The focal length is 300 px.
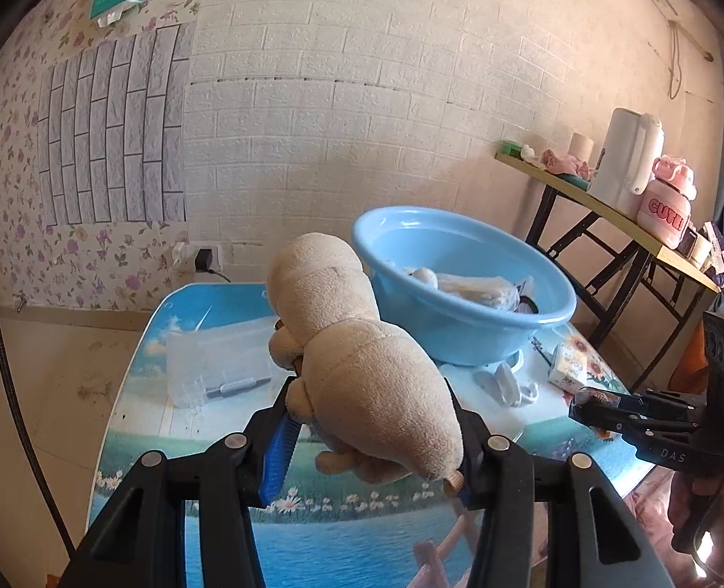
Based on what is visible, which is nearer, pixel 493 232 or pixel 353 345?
pixel 353 345

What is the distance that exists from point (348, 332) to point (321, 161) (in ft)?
2.387

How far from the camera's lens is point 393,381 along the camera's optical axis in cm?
7.7

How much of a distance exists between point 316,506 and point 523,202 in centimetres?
101.0

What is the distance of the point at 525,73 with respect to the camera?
0.600 m

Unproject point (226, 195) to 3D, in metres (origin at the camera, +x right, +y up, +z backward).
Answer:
(-0.369, 0.271, -0.724)

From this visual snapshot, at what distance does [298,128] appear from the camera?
0.658m

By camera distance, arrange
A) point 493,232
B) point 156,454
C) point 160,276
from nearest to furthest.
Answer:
point 156,454 < point 493,232 < point 160,276

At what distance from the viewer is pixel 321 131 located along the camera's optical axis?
26.49 inches

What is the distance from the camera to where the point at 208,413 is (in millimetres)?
199

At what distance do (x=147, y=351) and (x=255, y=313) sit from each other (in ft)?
0.416

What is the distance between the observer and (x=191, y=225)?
75.2 cm

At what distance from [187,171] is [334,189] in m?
0.416

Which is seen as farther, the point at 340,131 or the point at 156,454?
the point at 340,131

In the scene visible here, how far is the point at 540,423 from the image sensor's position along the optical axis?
22.9 cm

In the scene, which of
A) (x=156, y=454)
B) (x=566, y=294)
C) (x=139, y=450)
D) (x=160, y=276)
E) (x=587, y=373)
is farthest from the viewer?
(x=160, y=276)

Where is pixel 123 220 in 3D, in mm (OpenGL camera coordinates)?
(-739, 236, -684)

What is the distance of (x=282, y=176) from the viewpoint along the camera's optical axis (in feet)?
2.377

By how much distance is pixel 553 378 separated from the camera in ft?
0.897

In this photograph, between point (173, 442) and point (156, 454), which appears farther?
point (173, 442)

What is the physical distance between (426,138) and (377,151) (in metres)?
0.141

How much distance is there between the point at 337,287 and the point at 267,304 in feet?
0.786

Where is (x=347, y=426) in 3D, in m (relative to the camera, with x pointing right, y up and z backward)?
(-0.004, -0.037, -0.078)
